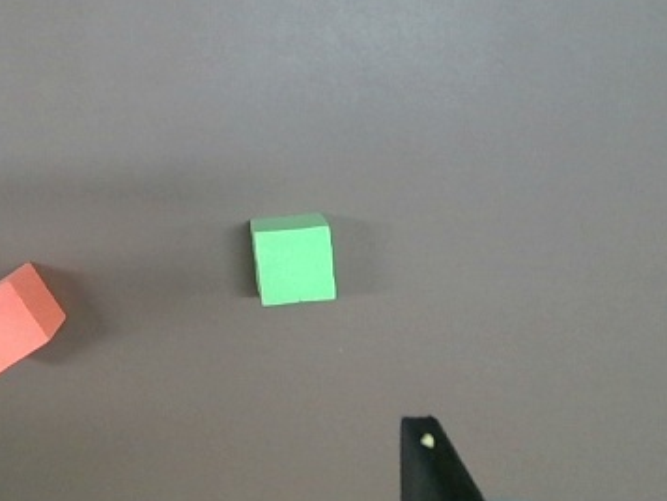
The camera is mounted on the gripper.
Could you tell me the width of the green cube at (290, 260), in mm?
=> It's about 65 millimeters across.
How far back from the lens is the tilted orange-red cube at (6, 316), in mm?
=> The camera is 576 millimeters from the tilted orange-red cube at (6, 316).
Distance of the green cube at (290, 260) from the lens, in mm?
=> It's 562 millimeters away.
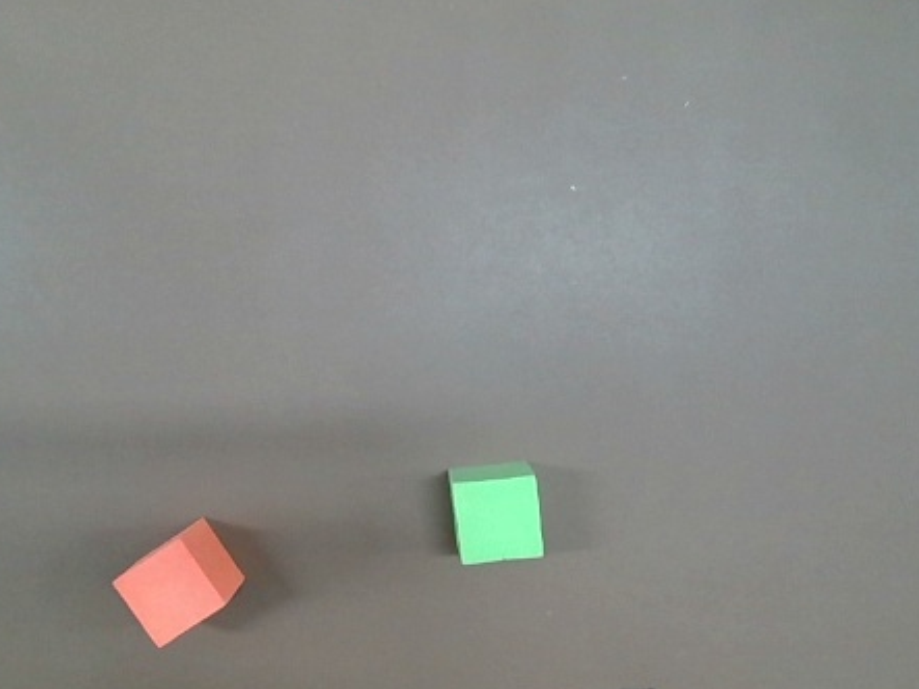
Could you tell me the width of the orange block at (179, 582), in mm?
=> It's about 80 millimeters across.
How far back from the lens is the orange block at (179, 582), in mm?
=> The camera is 576 millimeters from the orange block at (179, 582).
